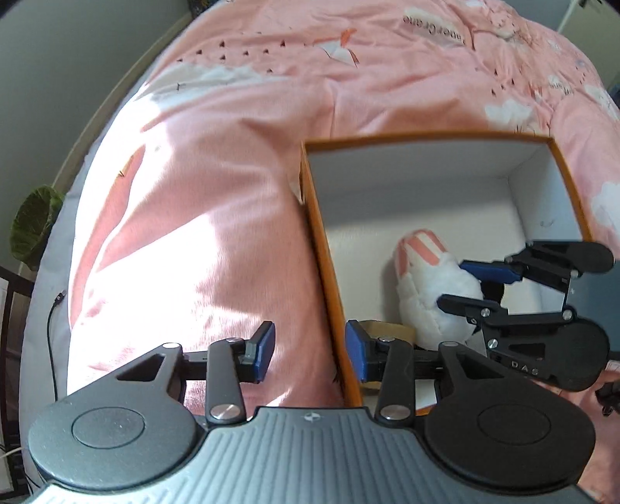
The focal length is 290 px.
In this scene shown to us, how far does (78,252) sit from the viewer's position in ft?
0.867

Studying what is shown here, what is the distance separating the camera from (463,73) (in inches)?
12.95

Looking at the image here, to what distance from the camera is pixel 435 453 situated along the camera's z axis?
4.5 centimetres

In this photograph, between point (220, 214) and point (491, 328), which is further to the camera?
point (220, 214)

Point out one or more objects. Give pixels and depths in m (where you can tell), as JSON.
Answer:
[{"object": "small brown carton", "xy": [391, 330]}, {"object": "orange-rimmed white box", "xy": [322, 248], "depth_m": 0.217}, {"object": "green plant", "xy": [35, 229]}, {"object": "black cable", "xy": [55, 304]}, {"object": "white plush toy", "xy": [430, 299], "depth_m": 0.230}, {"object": "pink bedspread", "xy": [202, 194], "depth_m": 0.230}]

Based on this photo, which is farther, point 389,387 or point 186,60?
point 186,60

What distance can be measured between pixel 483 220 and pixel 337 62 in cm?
33.6

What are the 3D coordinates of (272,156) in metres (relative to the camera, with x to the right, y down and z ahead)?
(-0.037, -0.100, 0.268)

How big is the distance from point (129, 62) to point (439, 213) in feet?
5.632

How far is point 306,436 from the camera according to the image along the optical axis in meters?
0.054

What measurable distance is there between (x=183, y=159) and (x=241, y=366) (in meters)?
0.208

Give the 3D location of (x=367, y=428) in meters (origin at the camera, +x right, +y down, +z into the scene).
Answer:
(0.013, 0.037, 0.055)

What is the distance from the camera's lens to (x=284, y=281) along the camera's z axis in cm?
22.2

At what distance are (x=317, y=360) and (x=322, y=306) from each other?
0.045 metres

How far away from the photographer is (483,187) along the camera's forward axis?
325 millimetres

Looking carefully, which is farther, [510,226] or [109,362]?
[510,226]

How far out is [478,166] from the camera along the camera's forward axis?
11.51 inches

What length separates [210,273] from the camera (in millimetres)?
199
